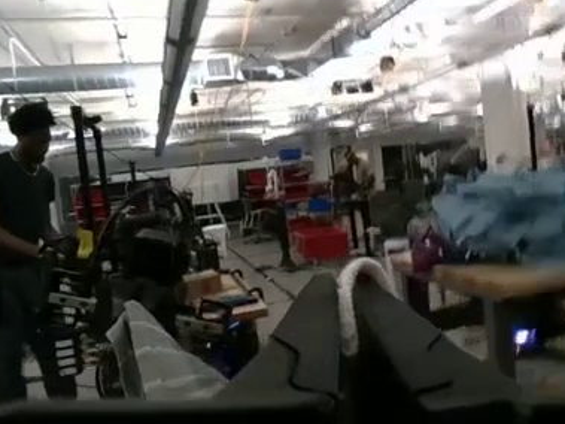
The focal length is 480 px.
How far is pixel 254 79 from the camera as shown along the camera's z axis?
561.9 centimetres

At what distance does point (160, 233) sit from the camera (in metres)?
0.566

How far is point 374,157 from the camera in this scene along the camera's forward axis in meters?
5.646

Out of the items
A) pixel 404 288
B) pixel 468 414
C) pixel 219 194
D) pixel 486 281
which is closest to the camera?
pixel 468 414

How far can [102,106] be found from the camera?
16.970ft

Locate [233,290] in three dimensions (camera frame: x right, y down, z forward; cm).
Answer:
(-26.9, 43.1, 267.6)

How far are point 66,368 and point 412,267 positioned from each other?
1608 millimetres

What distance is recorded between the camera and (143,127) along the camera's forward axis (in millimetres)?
5322

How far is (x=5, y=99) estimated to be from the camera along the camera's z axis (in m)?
5.058

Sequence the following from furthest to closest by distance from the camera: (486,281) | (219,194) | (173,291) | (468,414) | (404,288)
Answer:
(219,194) → (404,288) → (486,281) → (173,291) → (468,414)

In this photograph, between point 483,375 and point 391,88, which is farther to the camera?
point 391,88

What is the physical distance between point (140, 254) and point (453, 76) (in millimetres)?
5436

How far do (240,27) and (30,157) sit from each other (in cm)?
317.0

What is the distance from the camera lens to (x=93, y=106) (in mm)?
5163

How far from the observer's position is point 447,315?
7.573ft

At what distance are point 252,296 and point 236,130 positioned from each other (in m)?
3.429

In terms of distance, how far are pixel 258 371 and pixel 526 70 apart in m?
5.439

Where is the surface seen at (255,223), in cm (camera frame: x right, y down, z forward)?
(-30.4, 12.9, 557.8)

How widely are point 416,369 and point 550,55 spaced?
5.422 meters

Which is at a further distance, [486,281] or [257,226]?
[257,226]

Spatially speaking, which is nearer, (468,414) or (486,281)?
(468,414)

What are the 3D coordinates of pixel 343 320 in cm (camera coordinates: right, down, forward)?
(1.1, 1.9, 8.4)

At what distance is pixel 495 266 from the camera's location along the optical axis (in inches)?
71.73
